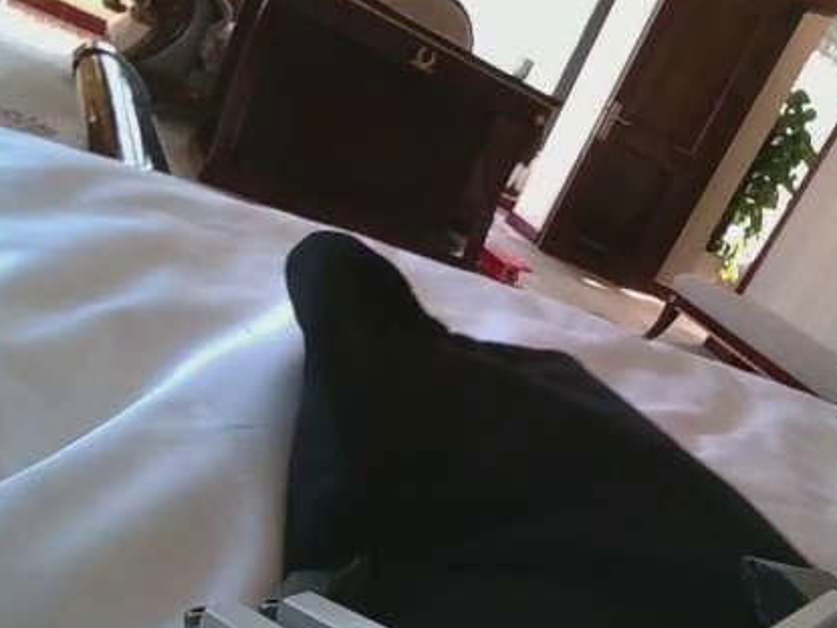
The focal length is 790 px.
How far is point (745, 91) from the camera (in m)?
4.886
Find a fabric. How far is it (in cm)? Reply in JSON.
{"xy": [91, 336], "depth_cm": 23.8}
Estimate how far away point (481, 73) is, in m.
2.943
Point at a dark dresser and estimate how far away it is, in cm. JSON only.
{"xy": [355, 122], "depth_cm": 300.7}
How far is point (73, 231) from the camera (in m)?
0.291
